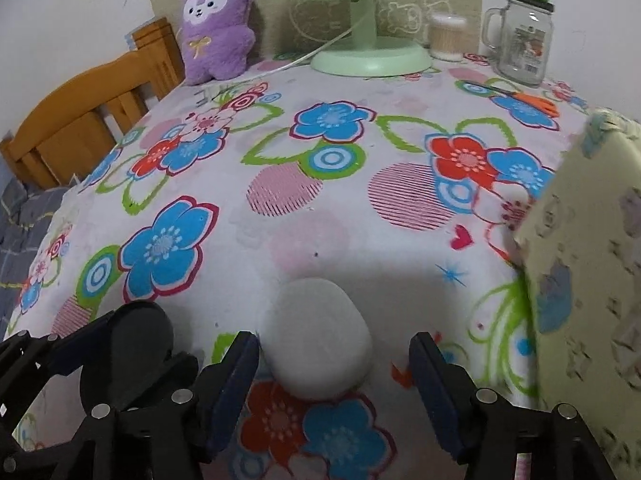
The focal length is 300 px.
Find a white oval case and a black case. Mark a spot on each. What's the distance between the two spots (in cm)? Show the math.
White oval case: at (319, 342), depth ≈ 11.2 cm
Black case: at (133, 351), depth ≈ 11.7 cm
Gap across the image ≈ 9.5 cm
Depth gap = 11.7 − 11.2 = 0.5 cm
Straight-line distance = √(gap across the image² + depth gap²) = √(9.5² + 0.5²) = 9.5 cm
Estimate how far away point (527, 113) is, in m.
0.241
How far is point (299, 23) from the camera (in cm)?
37.6
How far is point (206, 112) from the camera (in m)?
0.299
